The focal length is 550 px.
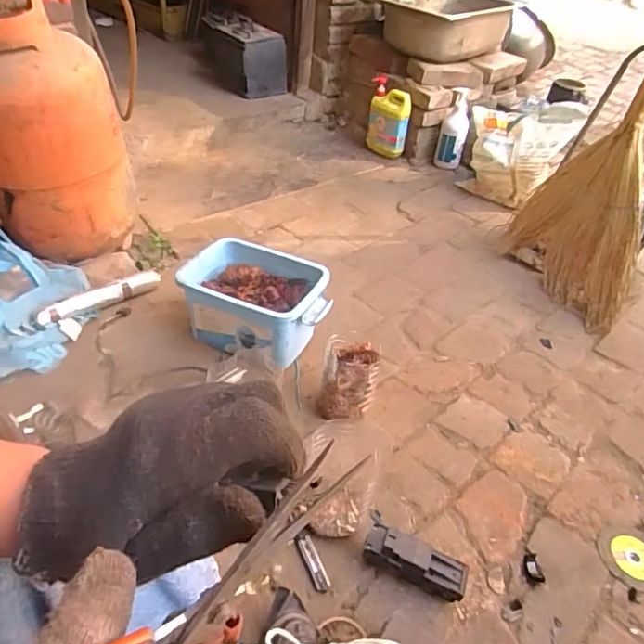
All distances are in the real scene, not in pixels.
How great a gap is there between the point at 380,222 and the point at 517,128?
1.506 feet

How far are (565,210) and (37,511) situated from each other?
1.331 metres

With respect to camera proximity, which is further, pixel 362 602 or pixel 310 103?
pixel 310 103

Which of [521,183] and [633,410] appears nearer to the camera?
[633,410]

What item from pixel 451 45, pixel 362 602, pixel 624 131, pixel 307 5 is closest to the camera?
pixel 362 602

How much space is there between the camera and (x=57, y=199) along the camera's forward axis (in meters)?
1.138

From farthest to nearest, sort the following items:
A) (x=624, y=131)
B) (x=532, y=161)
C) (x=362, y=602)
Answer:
(x=532, y=161) → (x=624, y=131) → (x=362, y=602)

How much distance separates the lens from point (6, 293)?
1091 millimetres

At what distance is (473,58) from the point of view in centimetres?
175.8

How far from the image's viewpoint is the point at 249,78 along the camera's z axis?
1.930 meters

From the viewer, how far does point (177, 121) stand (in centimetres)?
175.3

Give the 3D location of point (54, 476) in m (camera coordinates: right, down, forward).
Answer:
(-0.124, 0.072, 0.255)

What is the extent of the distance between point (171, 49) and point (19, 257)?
5.379 ft

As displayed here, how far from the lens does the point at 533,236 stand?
1.381 metres

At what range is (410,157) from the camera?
1843 mm

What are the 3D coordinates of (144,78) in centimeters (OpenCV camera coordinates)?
(-70.5, -96.8, 212.4)

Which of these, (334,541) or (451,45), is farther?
(451,45)

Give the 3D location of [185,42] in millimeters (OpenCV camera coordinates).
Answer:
(-614, -1257, 2400)

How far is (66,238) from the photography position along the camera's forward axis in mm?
1204

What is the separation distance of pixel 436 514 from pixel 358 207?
3.229ft

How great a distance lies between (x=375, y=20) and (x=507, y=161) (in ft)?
2.364

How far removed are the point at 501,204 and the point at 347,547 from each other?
1170 mm

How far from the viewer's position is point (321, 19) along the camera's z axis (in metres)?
1.861
